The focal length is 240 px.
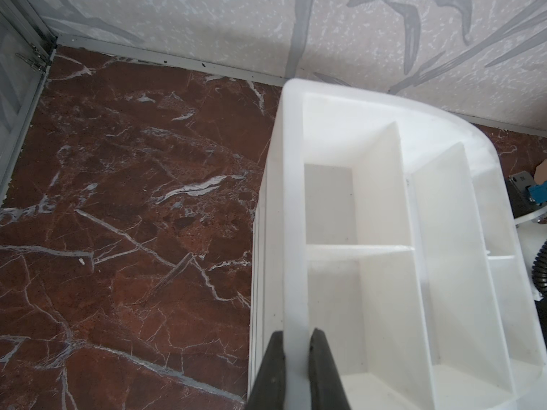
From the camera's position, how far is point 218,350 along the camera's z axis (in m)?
0.31

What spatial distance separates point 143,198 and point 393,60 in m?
0.45

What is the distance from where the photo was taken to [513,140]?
1.554 ft

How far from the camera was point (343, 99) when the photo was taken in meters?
0.11

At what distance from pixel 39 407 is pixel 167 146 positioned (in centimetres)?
30.8

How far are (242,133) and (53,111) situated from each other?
253 millimetres

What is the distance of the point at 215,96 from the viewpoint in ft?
1.34

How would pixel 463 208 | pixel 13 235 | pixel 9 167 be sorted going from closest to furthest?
pixel 463 208
pixel 13 235
pixel 9 167

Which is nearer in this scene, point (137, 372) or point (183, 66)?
point (137, 372)

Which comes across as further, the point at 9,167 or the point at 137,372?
the point at 9,167

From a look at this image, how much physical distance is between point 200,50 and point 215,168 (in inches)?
7.97

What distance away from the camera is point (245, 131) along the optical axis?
398 mm

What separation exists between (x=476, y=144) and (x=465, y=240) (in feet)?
0.18

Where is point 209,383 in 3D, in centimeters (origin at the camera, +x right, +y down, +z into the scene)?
(-7.5, 20.2, 30.3)

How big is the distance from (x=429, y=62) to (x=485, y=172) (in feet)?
1.13

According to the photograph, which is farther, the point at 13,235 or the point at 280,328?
the point at 13,235

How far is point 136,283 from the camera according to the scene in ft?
1.06

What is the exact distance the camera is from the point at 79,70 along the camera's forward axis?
389 mm

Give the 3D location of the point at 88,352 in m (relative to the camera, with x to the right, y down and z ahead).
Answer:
(-0.207, 0.157, 0.300)

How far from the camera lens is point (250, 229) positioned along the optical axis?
35.8 centimetres

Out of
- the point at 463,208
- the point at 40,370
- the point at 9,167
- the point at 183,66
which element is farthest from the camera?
the point at 183,66

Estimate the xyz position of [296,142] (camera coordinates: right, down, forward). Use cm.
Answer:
(1.0, -2.4, 10.0)

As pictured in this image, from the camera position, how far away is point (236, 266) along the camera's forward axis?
0.34 metres
